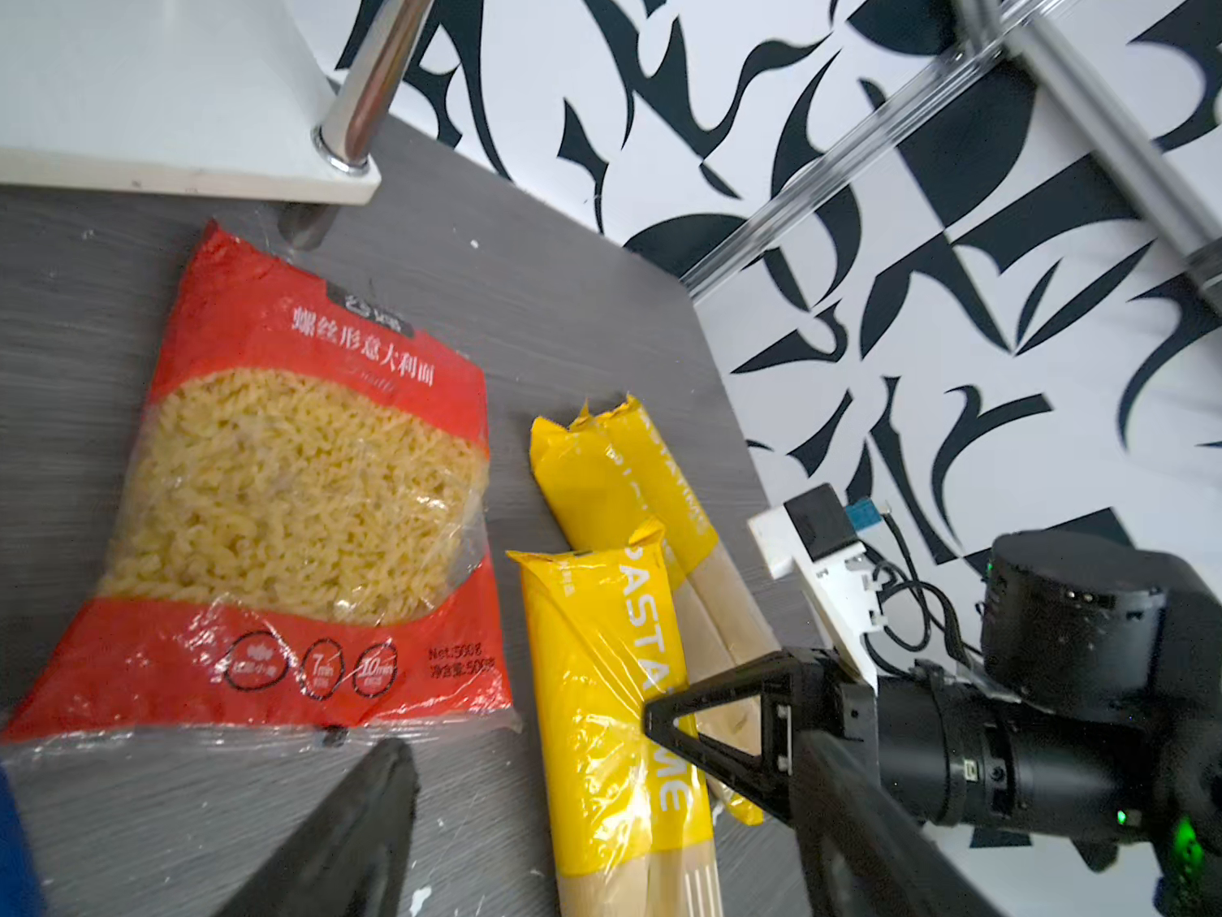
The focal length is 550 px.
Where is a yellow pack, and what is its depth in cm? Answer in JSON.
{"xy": [625, 793], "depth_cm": 27.2}
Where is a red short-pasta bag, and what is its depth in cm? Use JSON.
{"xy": [295, 599], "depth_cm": 22.2}
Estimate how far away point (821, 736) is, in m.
0.093
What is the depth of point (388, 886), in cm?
8.6
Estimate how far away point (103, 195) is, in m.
0.266
